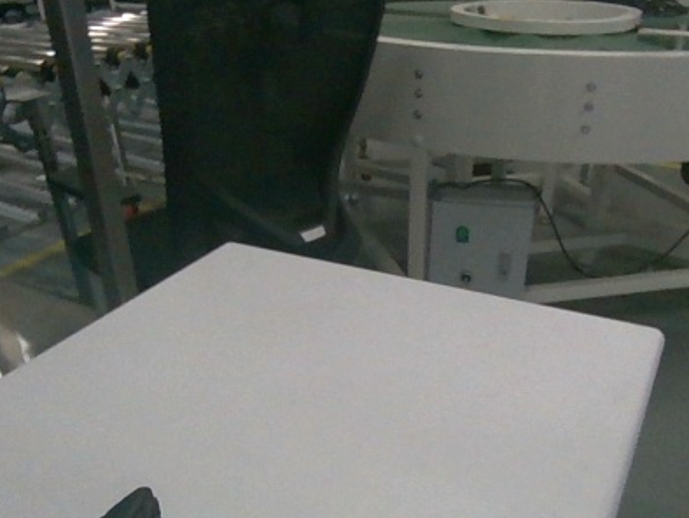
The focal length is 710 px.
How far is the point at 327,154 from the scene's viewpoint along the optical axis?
1403 mm

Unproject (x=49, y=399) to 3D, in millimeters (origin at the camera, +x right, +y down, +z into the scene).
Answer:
(-234, 114, 573)

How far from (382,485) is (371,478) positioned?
1.1 centimetres

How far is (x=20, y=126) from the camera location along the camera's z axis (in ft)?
5.561

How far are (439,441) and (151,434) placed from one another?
0.214 m

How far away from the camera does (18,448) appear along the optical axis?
0.515m

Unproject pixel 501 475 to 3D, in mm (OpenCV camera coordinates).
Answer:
(107, 148, 465)

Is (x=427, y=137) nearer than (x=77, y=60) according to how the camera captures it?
No

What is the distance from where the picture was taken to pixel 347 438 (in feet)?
1.679

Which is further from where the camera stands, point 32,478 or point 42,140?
point 42,140

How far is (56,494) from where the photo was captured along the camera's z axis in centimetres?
46.9

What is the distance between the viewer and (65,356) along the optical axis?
0.636 metres

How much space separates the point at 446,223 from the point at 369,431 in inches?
51.64

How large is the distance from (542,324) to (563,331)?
2.1 cm

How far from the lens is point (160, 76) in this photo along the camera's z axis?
1.131 meters

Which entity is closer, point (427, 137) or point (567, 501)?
point (567, 501)

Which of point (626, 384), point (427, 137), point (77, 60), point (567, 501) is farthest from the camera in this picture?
point (427, 137)

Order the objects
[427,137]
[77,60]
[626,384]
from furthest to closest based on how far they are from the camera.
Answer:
[427,137] → [77,60] → [626,384]

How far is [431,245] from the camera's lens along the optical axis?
1.822 meters

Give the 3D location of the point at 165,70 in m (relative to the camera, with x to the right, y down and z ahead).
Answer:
(-0.267, -0.280, 1.123)

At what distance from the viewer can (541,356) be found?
0.603 m

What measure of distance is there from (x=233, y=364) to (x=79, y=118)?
0.604 meters

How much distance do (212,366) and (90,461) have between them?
140 mm
